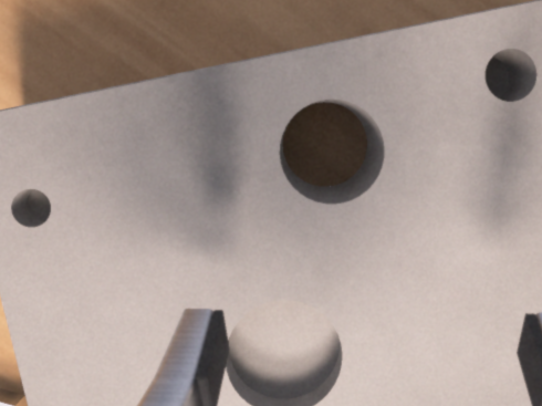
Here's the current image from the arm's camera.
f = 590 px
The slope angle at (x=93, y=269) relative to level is 0°.
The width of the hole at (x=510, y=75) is 16 millimetres.
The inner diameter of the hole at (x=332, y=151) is 31 millimetres.
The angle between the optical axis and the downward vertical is 9°.
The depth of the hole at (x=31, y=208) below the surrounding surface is 10 millimetres.
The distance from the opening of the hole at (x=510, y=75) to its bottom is 23 millimetres.
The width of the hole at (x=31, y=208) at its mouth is 11 millimetres.
